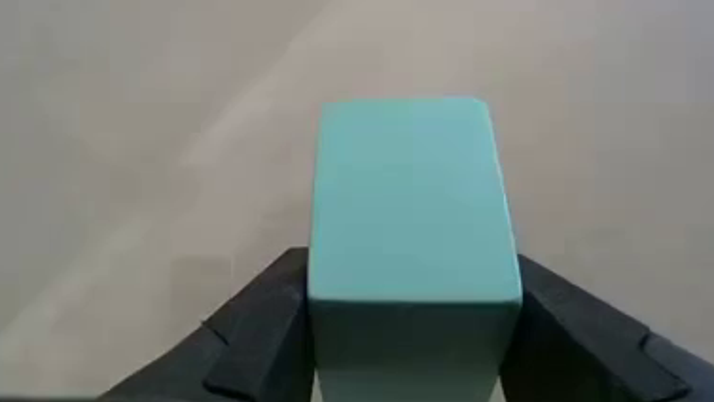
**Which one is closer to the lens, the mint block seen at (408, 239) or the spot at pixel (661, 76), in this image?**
The mint block seen at (408, 239)

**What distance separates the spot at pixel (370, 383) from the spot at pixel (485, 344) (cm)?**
About 2.1 cm

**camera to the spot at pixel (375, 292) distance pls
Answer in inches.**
About 3.3 in

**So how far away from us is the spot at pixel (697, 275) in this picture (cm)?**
About 22.1 cm

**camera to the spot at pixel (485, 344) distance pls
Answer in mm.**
About 92 mm

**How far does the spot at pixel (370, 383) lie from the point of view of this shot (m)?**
About 0.101 m

